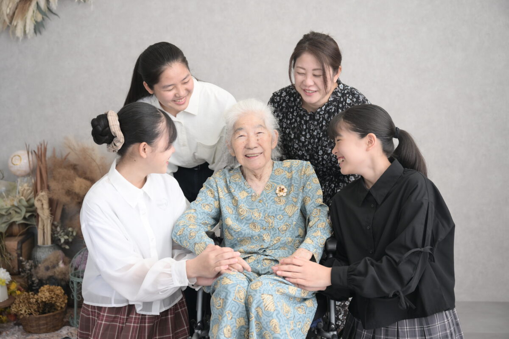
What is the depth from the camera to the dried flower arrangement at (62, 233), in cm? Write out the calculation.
Edge pixels: (52, 224), (76, 234)
Real size across the line of sight ~ 14.5 cm
Apparent size = sqrt((76 - 52)**2 + (234 - 224)**2) = 26 px
Focal length ~ 750 px
Distance from the camera = focal length * real size / apparent size = 750 * 14.5 / 26 = 418.3 cm
